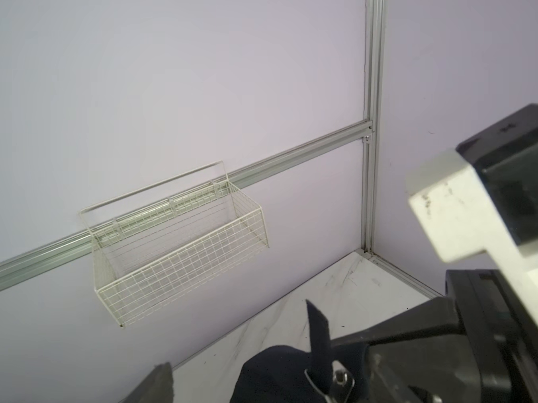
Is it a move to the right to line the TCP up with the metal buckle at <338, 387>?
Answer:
Yes.
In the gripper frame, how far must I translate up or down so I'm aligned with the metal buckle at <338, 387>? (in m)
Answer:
0.041 m down.
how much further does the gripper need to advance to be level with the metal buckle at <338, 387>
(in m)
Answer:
Approximately 0.025 m.
